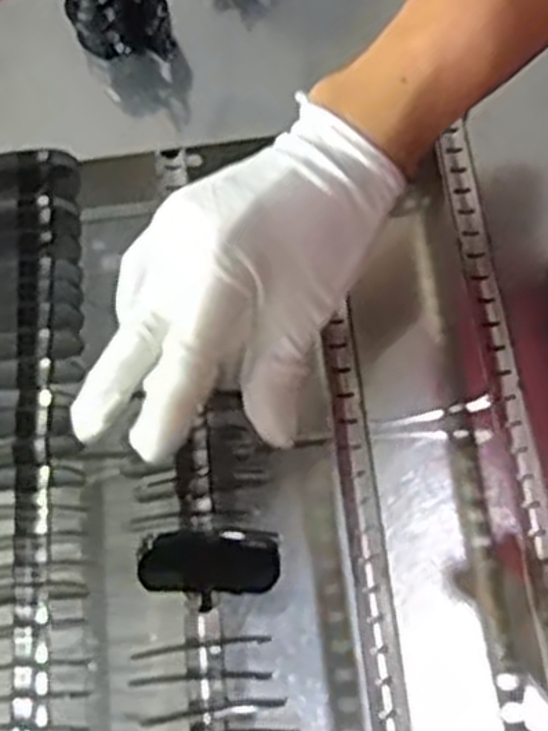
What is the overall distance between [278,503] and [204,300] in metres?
0.168

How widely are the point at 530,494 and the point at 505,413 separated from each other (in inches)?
1.52

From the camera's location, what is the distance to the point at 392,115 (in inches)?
16.26

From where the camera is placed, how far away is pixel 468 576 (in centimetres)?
51.0

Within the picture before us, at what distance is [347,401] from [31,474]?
0.499 ft

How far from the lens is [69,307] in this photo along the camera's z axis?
475 mm

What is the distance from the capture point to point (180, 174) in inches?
20.51

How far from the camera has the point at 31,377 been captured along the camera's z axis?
1.606 ft

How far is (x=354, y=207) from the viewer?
40.9 cm

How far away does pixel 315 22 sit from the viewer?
152.9 centimetres

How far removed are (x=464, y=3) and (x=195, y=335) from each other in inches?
7.12

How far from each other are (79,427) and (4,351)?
0.253ft

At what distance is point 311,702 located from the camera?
49.9 cm

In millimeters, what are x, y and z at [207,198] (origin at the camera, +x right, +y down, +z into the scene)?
(-27, -68, 402)

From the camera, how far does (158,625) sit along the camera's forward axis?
57.2 cm

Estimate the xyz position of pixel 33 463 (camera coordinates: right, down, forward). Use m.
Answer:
(-0.113, 0.044, 0.481)

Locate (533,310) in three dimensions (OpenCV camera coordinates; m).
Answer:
(0.162, -0.035, 0.621)

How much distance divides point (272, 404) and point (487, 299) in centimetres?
13.4
